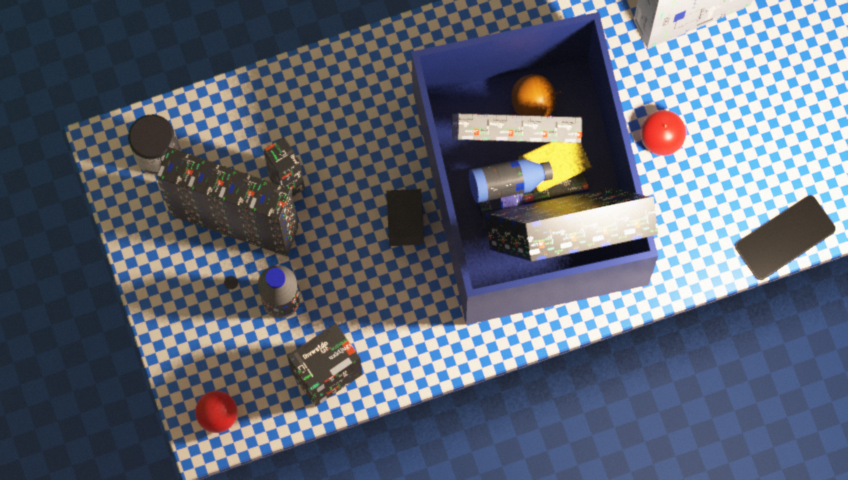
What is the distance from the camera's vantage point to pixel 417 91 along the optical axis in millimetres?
4707

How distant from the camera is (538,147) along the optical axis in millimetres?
4721

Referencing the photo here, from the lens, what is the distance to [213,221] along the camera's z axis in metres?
4.721

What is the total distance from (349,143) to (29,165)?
3.776 feet

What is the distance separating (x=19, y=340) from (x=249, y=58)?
0.709 metres

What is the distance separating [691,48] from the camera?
191.39 inches

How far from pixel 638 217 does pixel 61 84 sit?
167.7 centimetres

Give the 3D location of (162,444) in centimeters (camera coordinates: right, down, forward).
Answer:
(-49.7, 38.9, 566.0)

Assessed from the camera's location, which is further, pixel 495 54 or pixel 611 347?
pixel 611 347

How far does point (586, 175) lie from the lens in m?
4.812

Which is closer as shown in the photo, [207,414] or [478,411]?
[207,414]

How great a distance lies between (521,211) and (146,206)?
64.0 centimetres

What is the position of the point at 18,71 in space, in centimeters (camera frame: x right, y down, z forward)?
(-79.3, -33.0, 582.3)

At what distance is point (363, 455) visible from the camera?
5.653m

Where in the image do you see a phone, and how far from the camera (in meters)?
(785, 237), 4.783 meters

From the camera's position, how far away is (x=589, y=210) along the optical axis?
14.748ft

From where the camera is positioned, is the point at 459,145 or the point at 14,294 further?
the point at 14,294

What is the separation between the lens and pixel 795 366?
18.661 feet
